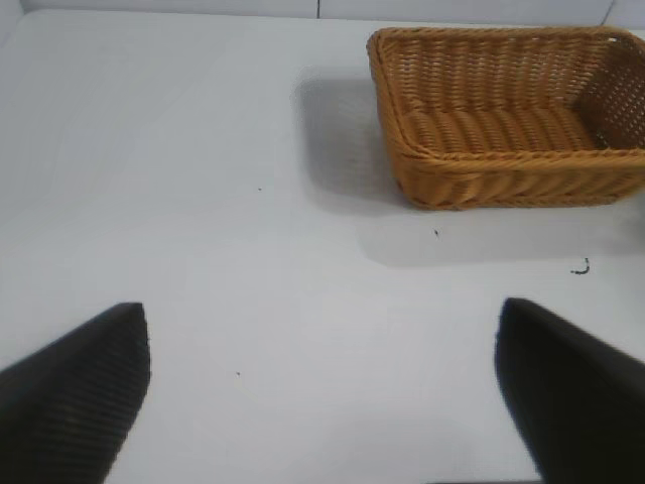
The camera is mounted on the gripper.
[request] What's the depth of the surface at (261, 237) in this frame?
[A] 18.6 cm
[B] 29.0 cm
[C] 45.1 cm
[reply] [C]
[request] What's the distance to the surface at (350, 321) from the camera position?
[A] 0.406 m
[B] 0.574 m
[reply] [A]
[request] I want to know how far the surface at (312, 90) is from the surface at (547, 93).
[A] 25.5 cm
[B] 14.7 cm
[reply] [A]
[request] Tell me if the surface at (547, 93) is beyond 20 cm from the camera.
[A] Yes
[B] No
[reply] [A]
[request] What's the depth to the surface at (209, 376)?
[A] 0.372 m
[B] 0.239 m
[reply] [A]
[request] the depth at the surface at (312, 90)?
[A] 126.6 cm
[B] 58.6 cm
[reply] [B]
